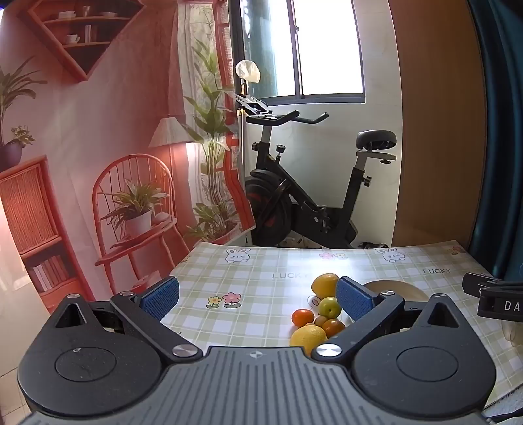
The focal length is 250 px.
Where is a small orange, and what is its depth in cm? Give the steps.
Pixel: (302, 318)
Edge pixels: (291, 321), (313, 312)
Size in pixels = √((313 − 291)² + (321 − 312)²) = 24 px
Actual size ≈ 4.3 cm
Depth = focal length × actual size / size in pixels = 250 × 4.3 / 24 = 44.8 cm
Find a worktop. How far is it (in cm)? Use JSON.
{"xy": [248, 281], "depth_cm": 57.8}
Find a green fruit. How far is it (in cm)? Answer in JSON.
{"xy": [328, 307], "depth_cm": 42.3}
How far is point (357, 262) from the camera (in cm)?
61.3
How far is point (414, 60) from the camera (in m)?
0.530
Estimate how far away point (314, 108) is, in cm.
136.7
